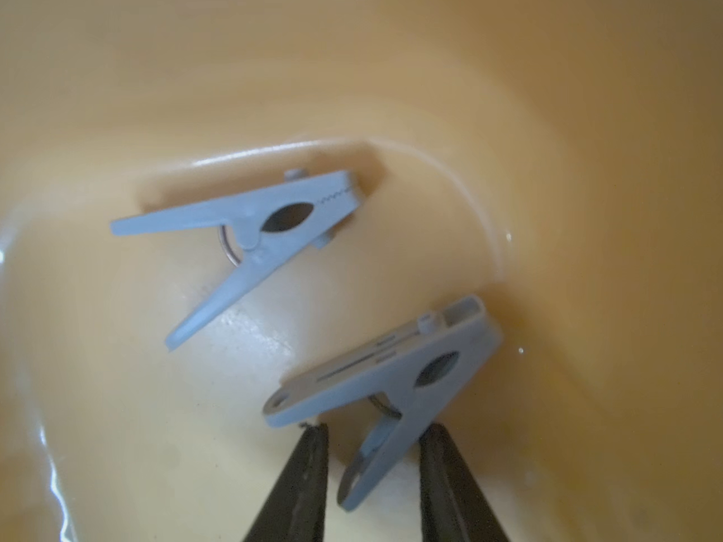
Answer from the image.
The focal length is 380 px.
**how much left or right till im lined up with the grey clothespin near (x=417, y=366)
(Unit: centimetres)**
right: 0.9 centimeters

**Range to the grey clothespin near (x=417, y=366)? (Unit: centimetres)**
about 8.2 centimeters

